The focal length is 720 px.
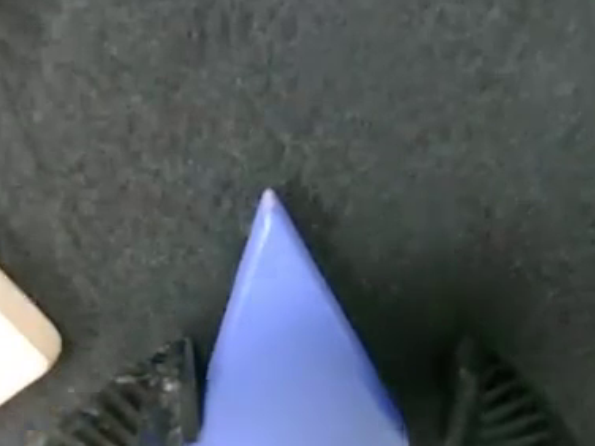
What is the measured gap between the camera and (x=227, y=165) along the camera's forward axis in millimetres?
107

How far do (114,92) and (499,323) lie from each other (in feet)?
0.23

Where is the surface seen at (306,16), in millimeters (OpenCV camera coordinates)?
(1, -28, 99)

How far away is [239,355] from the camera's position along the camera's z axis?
112mm

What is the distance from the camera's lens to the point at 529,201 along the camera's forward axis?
0.363 feet

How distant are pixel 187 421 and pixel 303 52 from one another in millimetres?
60

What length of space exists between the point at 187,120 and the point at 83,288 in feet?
0.11

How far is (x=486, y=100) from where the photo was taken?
0.10 meters

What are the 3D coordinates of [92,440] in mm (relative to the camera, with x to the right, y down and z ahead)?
(-28, 30, 96)

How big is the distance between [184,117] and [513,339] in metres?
0.06

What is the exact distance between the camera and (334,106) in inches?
4.10

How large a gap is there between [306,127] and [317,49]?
11 mm

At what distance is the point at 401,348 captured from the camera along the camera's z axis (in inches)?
4.70

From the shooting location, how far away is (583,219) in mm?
112

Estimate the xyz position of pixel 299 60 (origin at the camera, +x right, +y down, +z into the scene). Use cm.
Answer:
(0.0, -2.2, 10.2)

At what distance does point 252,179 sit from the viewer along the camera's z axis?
108 mm

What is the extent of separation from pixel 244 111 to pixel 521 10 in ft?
0.13

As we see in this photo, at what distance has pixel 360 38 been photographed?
10.1cm
